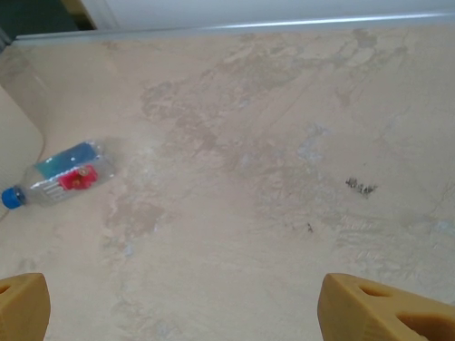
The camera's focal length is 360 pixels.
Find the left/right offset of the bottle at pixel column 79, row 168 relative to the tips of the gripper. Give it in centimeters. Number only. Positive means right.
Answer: -14.5
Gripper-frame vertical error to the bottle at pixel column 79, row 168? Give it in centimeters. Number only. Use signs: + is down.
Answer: 15.6
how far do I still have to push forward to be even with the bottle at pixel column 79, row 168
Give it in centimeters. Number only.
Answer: 36.2
